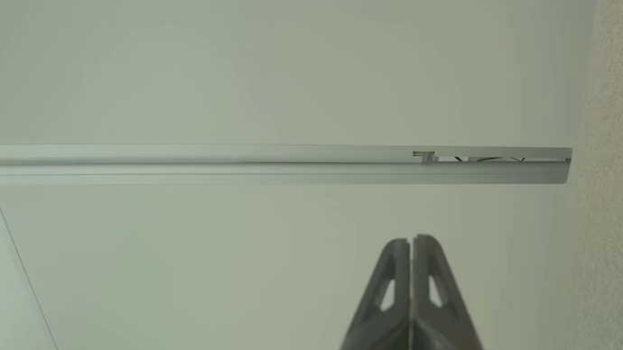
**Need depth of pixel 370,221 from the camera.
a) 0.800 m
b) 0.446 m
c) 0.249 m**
a) 0.800 m

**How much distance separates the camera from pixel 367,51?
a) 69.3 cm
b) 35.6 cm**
a) 69.3 cm

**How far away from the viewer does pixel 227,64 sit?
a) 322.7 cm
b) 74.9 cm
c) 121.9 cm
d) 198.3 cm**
b) 74.9 cm

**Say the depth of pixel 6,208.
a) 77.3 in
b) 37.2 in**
b) 37.2 in

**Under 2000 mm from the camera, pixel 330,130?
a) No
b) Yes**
b) Yes

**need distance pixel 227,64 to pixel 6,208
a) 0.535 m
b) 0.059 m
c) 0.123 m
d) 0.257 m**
a) 0.535 m

